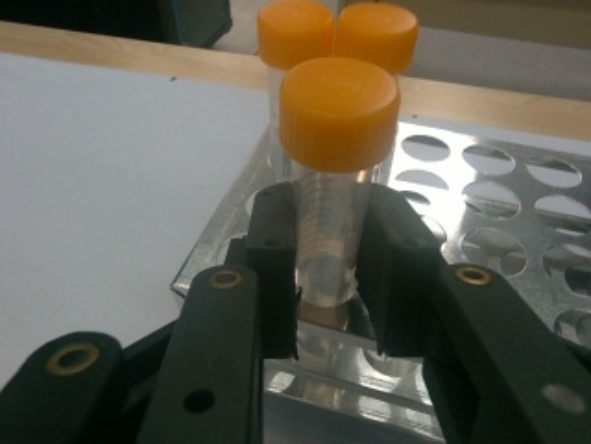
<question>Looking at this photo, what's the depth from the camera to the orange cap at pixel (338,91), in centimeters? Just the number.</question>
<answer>5.9</answer>
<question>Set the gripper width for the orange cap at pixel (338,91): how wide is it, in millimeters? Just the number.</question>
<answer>17</answer>
